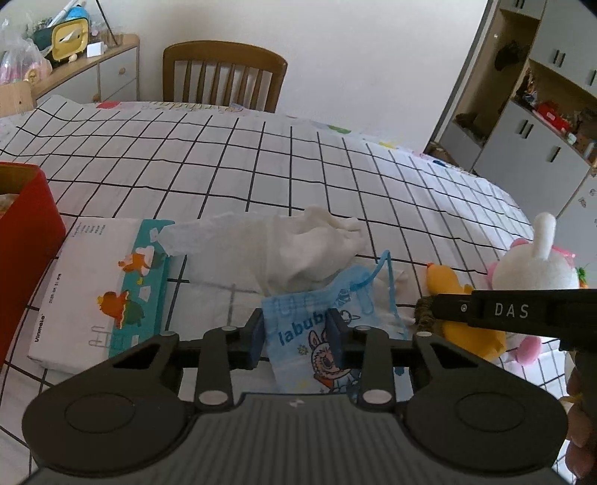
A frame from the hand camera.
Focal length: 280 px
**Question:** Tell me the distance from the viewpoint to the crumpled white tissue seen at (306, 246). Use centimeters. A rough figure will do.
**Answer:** Approximately 17 cm.

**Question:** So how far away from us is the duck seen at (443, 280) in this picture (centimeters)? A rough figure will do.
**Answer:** The camera is 20 cm from the duck seen at (443, 280).

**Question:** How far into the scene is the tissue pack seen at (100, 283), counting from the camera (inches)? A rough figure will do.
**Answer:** About 5 in.

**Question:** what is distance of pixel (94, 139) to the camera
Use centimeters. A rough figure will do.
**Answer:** Somewhere near 27 cm.

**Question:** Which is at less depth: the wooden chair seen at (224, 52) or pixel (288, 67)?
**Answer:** Looks like the wooden chair seen at (224, 52).

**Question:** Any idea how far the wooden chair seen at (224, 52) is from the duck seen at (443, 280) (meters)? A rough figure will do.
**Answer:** They're about 0.93 m apart.

